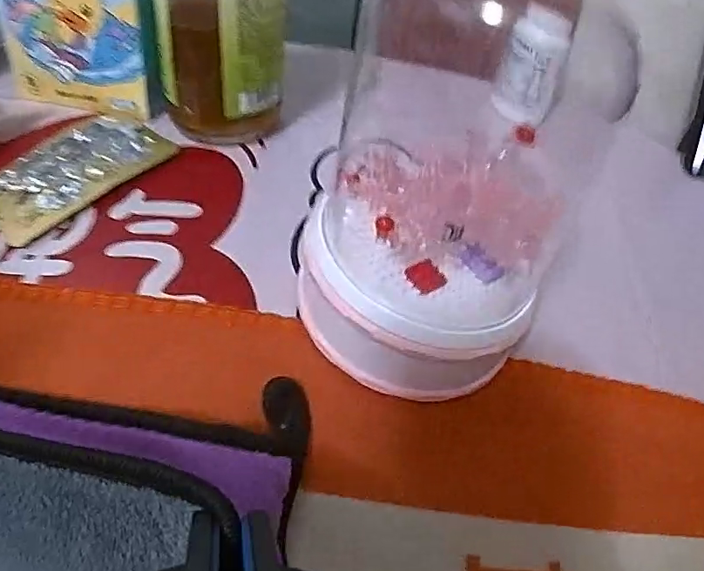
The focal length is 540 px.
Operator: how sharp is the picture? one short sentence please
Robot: the picture is a bit soft and blurry.
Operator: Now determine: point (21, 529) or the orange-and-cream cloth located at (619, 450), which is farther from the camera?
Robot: the orange-and-cream cloth located at (619, 450)
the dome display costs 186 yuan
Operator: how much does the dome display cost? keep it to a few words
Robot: 186 yuan
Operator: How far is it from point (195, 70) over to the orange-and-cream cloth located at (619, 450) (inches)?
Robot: 11.6in
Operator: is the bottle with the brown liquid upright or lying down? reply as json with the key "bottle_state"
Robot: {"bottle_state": "upright"}
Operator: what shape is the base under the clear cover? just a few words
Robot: round, like a short cylinder
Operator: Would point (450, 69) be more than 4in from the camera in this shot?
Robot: yes
